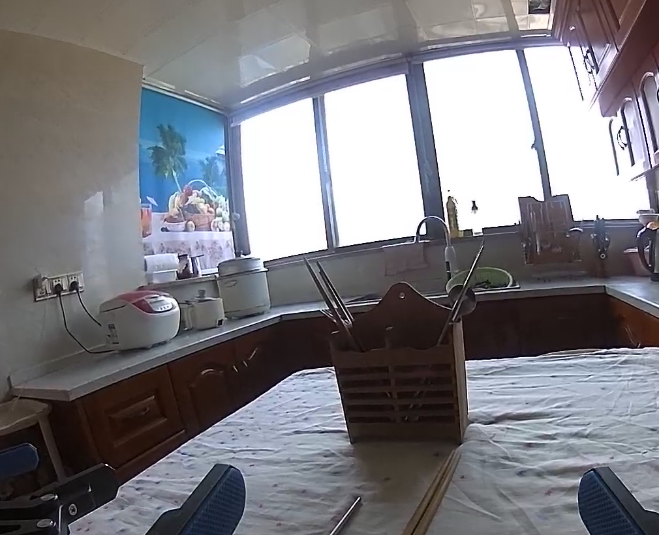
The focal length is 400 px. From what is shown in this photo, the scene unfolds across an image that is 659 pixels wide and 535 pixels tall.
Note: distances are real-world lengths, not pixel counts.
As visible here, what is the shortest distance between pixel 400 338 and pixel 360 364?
0.183 ft

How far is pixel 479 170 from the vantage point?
2186 mm

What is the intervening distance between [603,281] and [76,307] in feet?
7.213

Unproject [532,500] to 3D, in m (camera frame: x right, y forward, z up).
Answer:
(0.165, 0.261, -0.191)

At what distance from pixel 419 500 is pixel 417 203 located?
2180 mm

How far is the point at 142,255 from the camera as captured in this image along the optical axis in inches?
73.72

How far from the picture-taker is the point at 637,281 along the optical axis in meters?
1.262

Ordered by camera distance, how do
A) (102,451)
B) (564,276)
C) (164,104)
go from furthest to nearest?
(164,104), (564,276), (102,451)

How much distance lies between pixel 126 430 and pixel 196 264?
1.312m

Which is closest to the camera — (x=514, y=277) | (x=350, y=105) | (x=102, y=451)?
(x=102, y=451)

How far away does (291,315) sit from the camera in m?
1.843

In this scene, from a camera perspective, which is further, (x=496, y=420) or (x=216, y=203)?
(x=216, y=203)

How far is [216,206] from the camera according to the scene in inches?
104.05

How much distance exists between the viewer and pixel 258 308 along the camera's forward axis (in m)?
2.044

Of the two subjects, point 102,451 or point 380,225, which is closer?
point 102,451

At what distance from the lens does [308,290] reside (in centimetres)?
247.8

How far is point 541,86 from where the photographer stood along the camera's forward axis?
2008 mm

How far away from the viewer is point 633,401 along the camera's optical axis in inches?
15.13

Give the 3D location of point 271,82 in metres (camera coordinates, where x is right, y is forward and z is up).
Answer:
(-0.453, 2.598, 1.305)

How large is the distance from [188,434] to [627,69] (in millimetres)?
2143

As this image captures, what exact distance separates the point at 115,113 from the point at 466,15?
73.21 inches

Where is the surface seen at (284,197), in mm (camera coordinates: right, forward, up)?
(-313, 2732, 482)

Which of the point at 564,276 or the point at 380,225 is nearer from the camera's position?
the point at 564,276
